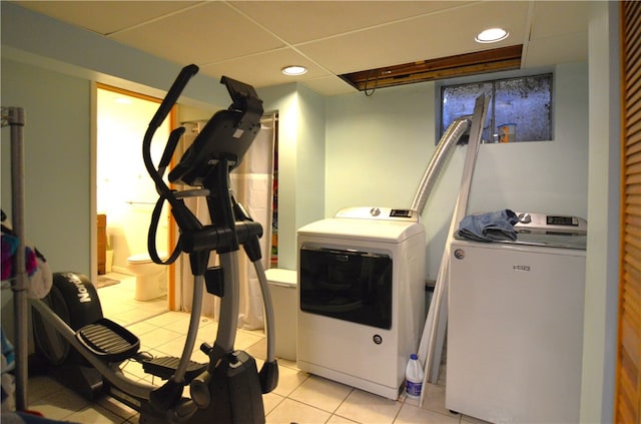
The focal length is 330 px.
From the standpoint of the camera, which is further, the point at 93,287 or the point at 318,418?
the point at 93,287

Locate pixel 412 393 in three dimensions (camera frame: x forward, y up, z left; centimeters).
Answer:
(202, -112, -56)

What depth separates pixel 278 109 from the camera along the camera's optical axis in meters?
2.78

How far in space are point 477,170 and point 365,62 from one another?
1.17 meters

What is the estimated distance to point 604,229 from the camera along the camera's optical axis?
121 centimetres

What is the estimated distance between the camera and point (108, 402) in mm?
1938

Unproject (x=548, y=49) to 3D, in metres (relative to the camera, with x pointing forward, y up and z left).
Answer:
(2.03, 1.00, -1.41)

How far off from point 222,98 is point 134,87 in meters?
0.72

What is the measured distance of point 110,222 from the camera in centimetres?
496

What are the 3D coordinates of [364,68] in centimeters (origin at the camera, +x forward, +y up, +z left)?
(235, 103, -31)

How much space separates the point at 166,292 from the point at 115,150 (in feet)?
7.50

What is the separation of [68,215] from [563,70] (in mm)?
3673

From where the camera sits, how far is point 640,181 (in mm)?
999

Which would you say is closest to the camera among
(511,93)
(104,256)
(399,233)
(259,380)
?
(259,380)

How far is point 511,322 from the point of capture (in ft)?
5.59

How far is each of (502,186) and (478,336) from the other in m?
1.19

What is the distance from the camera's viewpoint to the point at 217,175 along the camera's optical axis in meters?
1.49

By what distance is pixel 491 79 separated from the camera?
2.52 metres

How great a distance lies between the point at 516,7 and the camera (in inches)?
61.9

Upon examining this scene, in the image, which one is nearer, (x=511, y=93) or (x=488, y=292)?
(x=488, y=292)

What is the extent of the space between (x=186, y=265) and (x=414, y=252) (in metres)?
2.31

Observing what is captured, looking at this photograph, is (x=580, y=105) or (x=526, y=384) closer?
(x=526, y=384)

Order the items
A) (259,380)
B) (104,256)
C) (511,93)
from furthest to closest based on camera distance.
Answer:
(104,256)
(511,93)
(259,380)
